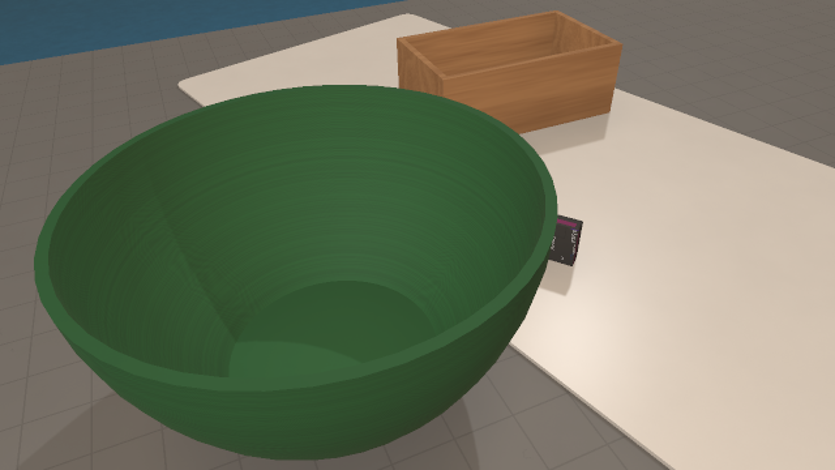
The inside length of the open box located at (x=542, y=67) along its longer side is 15.4 centimeters.
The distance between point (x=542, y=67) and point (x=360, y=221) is 22.2 centimeters.
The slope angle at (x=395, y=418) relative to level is 75°.
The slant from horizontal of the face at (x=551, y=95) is 90°.
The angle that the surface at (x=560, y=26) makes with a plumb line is 1°.
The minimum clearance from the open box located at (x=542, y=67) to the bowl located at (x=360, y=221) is 12.8 centimeters.
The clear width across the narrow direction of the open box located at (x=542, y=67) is 8.8 centimeters.
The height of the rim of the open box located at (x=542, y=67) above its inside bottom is 5.7 centimeters.
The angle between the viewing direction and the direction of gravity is 52°.
